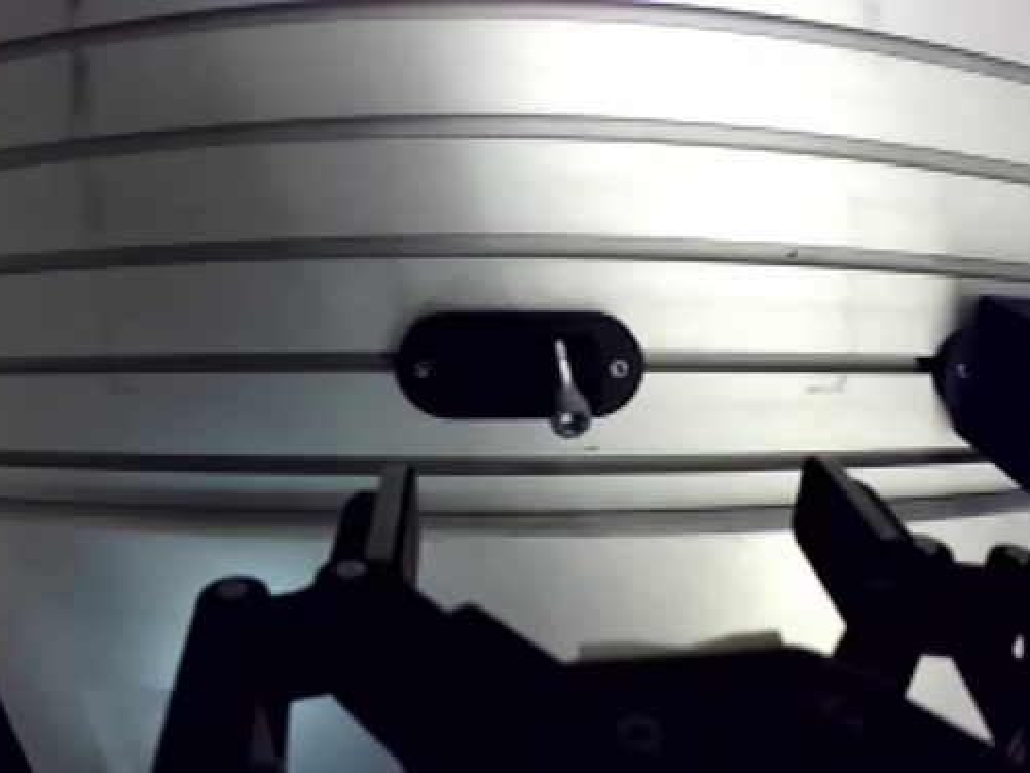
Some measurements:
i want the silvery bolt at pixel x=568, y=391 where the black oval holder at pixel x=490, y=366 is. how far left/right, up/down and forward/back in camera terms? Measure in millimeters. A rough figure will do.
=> left 29 / up 10 / forward 26
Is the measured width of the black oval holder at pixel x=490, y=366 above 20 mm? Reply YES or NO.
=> YES
